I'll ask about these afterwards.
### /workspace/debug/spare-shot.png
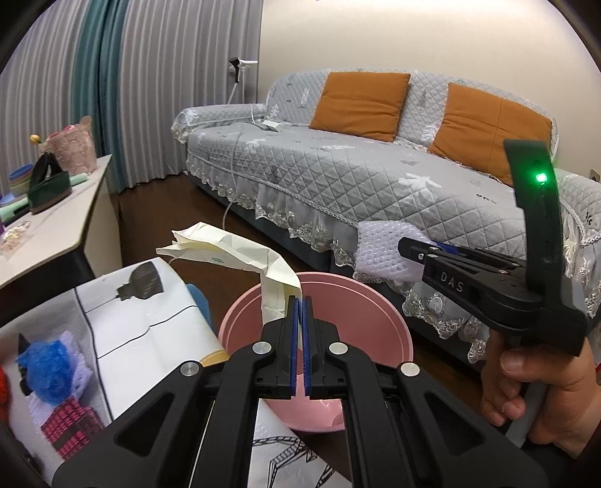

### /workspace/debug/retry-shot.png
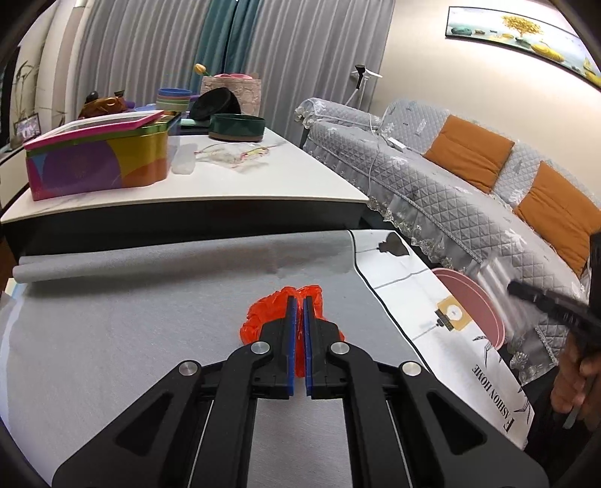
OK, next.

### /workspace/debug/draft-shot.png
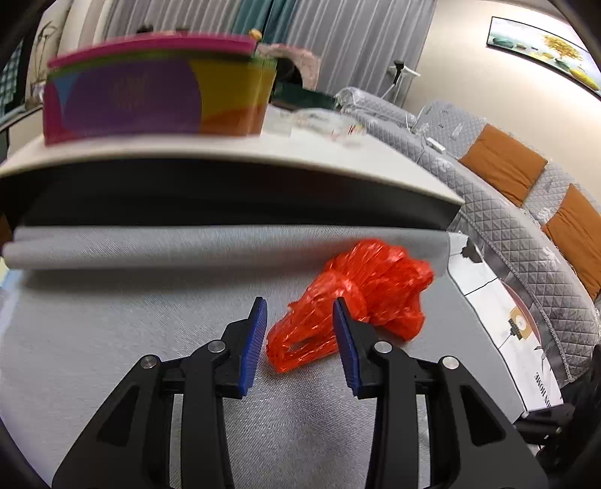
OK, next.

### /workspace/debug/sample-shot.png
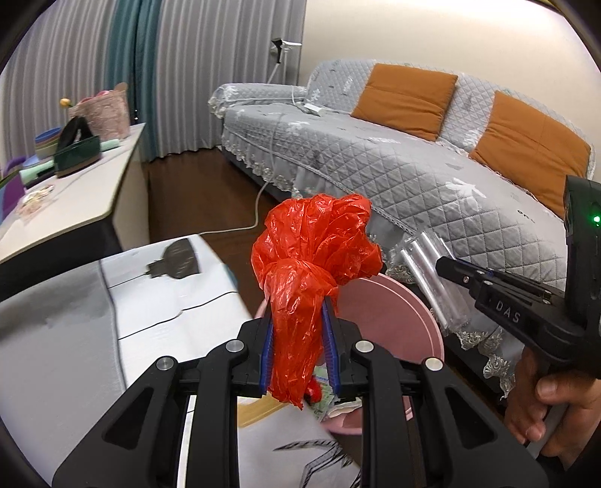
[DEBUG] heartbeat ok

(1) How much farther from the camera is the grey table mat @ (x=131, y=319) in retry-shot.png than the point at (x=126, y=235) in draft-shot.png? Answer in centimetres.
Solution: 6.6
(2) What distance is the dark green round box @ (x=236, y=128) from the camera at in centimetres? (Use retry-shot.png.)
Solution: 48.3
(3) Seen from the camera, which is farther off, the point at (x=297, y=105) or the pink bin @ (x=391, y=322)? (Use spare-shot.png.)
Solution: point at (x=297, y=105)
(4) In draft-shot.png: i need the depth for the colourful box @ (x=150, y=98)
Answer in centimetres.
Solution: 12.5
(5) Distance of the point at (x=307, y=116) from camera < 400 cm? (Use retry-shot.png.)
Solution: yes
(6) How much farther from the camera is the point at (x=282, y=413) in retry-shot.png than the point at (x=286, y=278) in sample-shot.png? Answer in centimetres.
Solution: 4.9
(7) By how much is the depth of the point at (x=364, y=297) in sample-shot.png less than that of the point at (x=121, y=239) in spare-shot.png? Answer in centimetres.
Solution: 54.3
